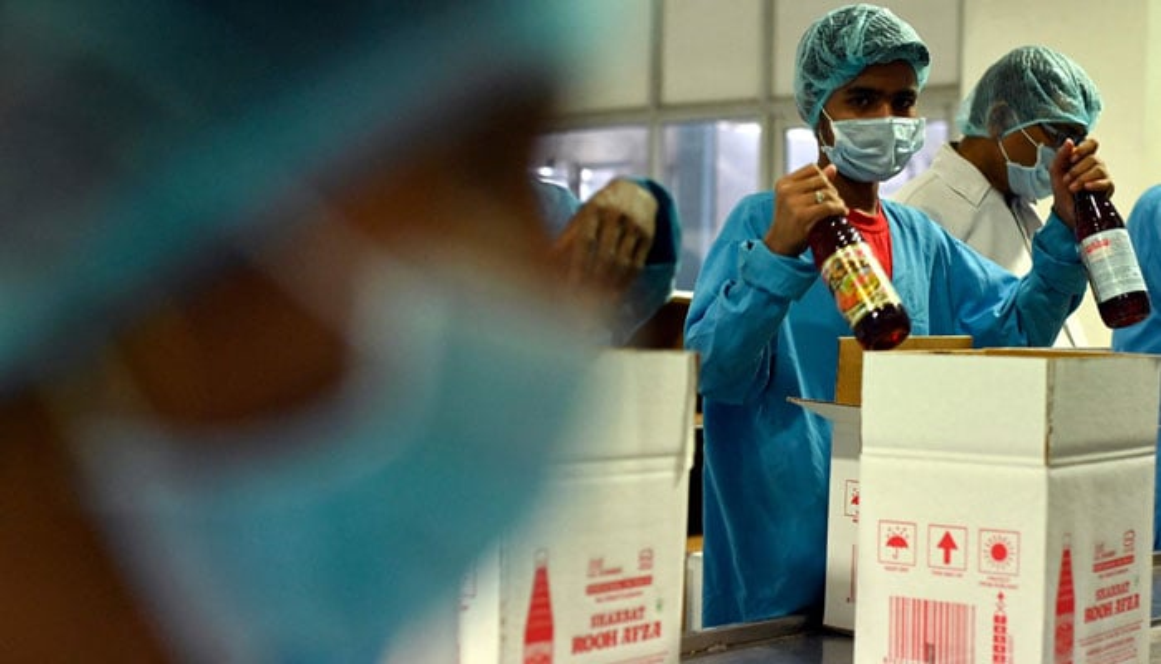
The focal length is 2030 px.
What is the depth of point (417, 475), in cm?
183.0
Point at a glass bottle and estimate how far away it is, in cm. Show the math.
Position in the image: (1110, 261)
Opposite edges: (1087, 191), (1130, 324)
Size in pixels = √((1130 − 1087)² + (324 − 191)²) = 140 px
Actual size ≈ 19.4 cm
Distance from the camera = focal length × actual size ÷ size in pixels = 2030 × 19.4 ÷ 140 = 281.3 cm
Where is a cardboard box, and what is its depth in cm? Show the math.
Position in the image: (851, 472)
Opposite edges: (828, 624), (861, 349)
Size in pixels = √((861 − 828)² + (624 − 349)²) = 277 px
Actual size ≈ 37.2 cm
Distance from the camera = focal length × actual size ÷ size in pixels = 2030 × 37.2 ÷ 277 = 272.6 cm
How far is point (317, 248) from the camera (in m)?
1.751
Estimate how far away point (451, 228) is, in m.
1.812
